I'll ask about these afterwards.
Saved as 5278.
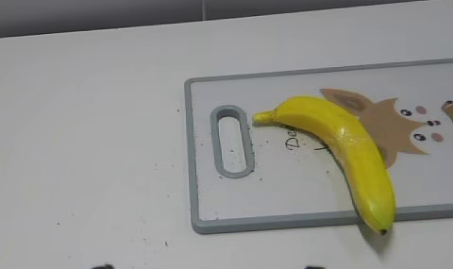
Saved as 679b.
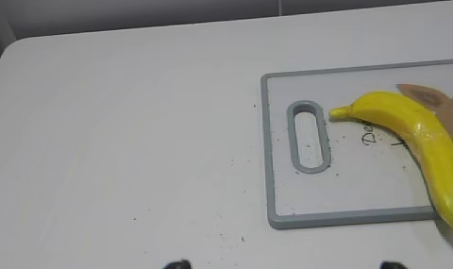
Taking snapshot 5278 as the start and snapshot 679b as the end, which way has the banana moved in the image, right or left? right
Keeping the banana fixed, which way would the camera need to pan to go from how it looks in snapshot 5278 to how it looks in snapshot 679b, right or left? left
